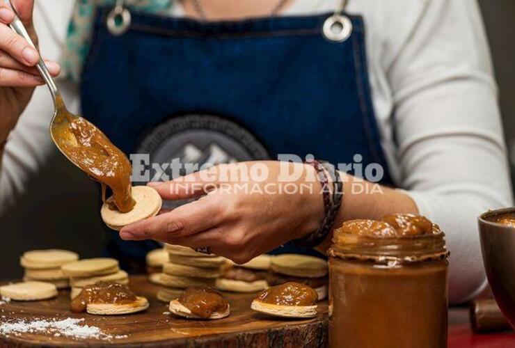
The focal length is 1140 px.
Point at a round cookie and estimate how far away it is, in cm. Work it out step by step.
Location: (284, 310)
Edge pixels: (250, 307), (316, 313)
Span in the image = sqrt((316 - 250)^2 + (313 - 307)^2) = 66 px
Actual span ≈ 4.8 cm
Distance = focal length * actual span / span in the image = 1140 * 4.8 / 66 = 82.9 cm
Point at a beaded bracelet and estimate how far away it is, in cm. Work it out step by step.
Location: (328, 204)
Edge pixels: (316, 246), (332, 166)
Span in the image = sqrt((332 - 316)^2 + (246 - 166)^2) = 82 px
Actual span ≈ 6.3 cm
Distance = focal length * actual span / span in the image = 1140 * 6.3 / 82 = 87.6 cm
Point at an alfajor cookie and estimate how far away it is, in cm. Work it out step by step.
Location: (108, 300)
Edge pixels: (72, 299), (147, 301)
Span in the image = sqrt((147 - 72)^2 + (301 - 299)^2) = 75 px
Actual span ≈ 5.8 cm
Distance = focal length * actual span / span in the image = 1140 * 5.8 / 75 = 88.2 cm
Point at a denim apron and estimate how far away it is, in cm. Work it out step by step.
Location: (229, 94)
Edge pixels: (81, 94), (369, 94)
Span in the image = 369 - 81 = 288 px
Actual span ≈ 28.5 cm
Distance = focal length * actual span / span in the image = 1140 * 28.5 / 288 = 112.8 cm
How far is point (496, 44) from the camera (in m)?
1.460
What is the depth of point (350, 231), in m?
0.773
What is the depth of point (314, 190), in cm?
88.4
